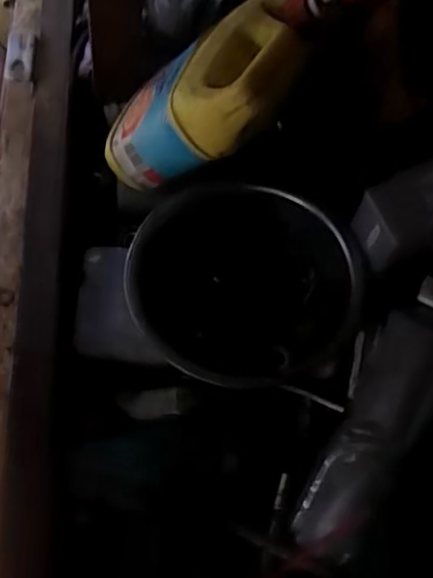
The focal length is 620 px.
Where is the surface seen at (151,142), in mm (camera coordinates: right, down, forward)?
(-55, -119, 537)

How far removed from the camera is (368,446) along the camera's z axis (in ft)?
1.495

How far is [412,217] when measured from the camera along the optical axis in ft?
1.532

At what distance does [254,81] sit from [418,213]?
0.148 meters

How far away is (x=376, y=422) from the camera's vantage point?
452 millimetres

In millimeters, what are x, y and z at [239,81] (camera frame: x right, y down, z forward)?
(14, -136, 441)

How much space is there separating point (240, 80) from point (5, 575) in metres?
0.413

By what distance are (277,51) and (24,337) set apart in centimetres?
34.3

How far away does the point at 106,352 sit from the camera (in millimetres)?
556

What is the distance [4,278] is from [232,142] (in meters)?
0.288

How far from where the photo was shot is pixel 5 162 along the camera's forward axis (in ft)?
2.241

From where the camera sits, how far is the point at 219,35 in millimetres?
495

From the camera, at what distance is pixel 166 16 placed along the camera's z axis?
0.644 metres

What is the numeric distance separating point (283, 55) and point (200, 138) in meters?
0.079

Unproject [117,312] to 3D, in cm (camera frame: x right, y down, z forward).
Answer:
(-9.2, 2.4, 57.8)

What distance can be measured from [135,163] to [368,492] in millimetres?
335

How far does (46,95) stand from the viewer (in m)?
0.632

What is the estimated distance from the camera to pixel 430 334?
0.428 metres
